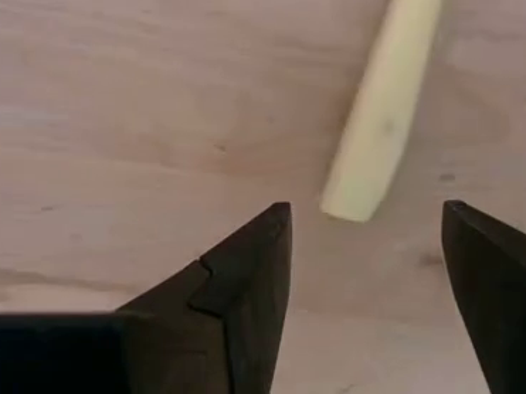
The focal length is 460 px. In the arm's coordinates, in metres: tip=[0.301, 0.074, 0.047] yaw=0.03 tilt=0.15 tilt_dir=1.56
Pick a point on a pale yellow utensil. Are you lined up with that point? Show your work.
Pale yellow utensil: pixel (377, 131)
Where the gripper would land: (351, 167)
Error right in the picture ≈ 0.009 m
Error up in the picture ≈ 0.013 m
Picture right, in the arm's axes = (cos(yaw), sin(yaw)) = (cos(0.03), sin(0.03)) = (1.000, 0.030)
Picture up, in the arm's axes = (-sin(yaw), cos(yaw)) = (-0.030, 1.000)
Move = error right × picture right + error up × picture up = 0.009 × (1.000, 0.030) + 0.013 × (-0.030, 1.000) = (0.009, 0.013) m
Target = tip + move = (0.301, 0.074) + (0.009, 0.013) = (0.310, 0.087) m
Distance to move = √(0.009² + 0.013²) = 0.016 m
Lined up (within 0.02 m)? 0.016 < 0.02, so yes
